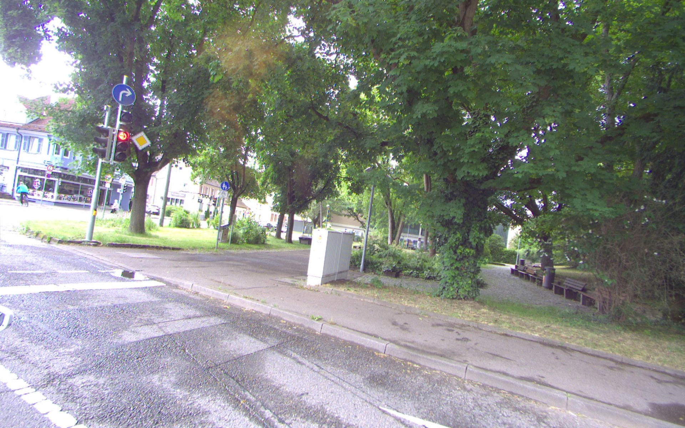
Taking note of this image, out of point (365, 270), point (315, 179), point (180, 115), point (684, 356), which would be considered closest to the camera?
point (684, 356)

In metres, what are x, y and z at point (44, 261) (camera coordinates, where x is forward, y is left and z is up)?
(7.39, 6.29, -0.77)

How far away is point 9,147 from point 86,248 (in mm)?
40394

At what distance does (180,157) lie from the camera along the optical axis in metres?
17.1

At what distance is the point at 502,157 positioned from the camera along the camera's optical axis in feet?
26.6

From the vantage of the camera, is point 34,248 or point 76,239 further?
point 76,239

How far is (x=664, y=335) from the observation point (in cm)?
753

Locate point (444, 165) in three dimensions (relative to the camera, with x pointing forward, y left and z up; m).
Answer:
(7.35, -2.10, 1.16)

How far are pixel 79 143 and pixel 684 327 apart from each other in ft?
61.6

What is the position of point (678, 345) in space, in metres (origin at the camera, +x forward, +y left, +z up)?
(6.60, -6.28, -2.21)

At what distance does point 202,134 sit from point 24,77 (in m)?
6.96

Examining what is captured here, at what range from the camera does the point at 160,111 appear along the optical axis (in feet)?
45.9

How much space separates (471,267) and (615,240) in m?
2.83

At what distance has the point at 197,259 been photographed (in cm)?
1128

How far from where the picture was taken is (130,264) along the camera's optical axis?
8.34 metres

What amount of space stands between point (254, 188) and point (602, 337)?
29173 mm

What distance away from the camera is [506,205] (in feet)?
103

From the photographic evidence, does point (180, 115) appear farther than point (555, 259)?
Yes

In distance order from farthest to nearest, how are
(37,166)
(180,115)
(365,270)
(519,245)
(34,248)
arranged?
(519,245) → (37,166) → (365,270) → (180,115) → (34,248)

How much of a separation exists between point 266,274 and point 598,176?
800cm

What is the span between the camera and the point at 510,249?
173 ft

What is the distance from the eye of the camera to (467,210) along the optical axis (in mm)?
8421

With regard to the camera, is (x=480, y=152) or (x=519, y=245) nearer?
(x=480, y=152)
